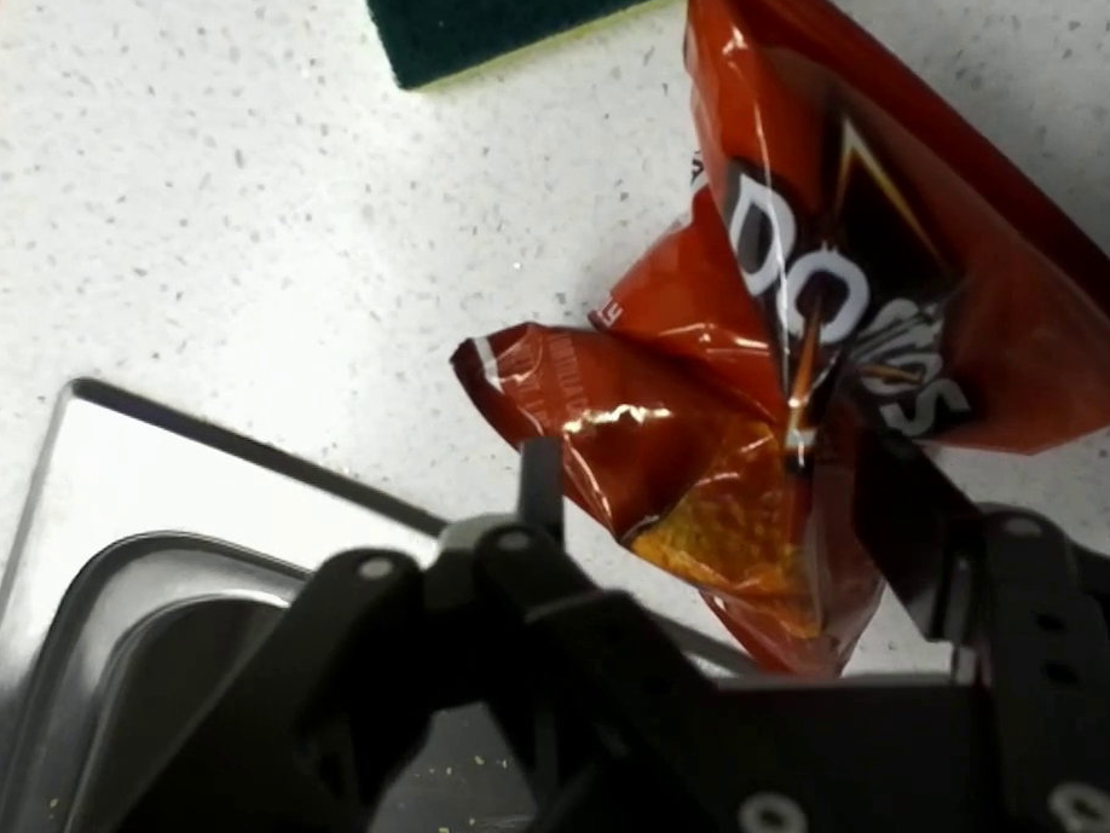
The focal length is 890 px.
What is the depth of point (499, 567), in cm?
11.9
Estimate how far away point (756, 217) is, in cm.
15.7
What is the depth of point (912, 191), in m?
0.155
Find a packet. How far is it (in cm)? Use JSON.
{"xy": [874, 266], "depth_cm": 15.1}
